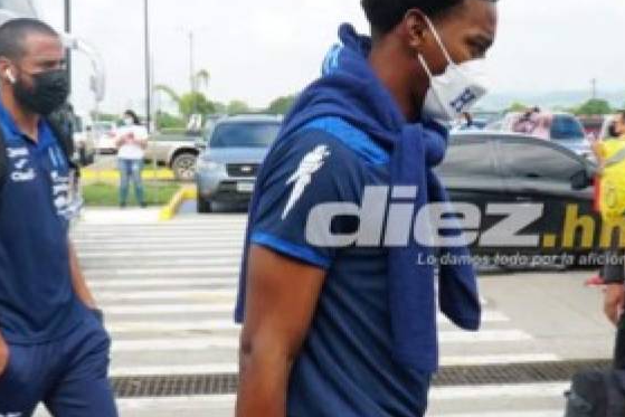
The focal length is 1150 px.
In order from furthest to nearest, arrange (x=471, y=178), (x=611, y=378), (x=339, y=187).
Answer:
(x=471, y=178) > (x=611, y=378) > (x=339, y=187)

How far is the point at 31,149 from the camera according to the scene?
3.76 m

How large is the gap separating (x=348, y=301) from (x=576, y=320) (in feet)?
26.6

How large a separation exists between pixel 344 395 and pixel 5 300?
181cm

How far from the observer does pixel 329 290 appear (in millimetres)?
2127

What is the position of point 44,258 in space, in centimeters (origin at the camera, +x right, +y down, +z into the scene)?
(-86, 16, 369)

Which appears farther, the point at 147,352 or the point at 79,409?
the point at 147,352

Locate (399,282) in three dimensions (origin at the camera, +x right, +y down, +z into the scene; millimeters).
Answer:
(160, 136, 2105)

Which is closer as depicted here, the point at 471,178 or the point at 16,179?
the point at 16,179

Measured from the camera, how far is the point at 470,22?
2.23 m

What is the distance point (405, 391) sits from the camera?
2182 millimetres

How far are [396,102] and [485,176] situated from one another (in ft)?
35.5

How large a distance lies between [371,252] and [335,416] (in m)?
0.31

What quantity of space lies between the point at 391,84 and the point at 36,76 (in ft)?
6.02

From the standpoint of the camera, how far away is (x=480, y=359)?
834cm

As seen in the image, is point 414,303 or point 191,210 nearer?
point 414,303

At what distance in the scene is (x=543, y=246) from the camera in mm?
13195

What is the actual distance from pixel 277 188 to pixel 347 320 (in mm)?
280

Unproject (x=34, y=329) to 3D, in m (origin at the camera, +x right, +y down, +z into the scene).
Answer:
(-0.88, 0.38, 3.65)

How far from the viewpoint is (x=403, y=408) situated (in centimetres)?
218

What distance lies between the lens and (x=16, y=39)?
3.80 m

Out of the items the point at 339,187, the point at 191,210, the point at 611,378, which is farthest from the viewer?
the point at 191,210

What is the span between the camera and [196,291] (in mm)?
11770
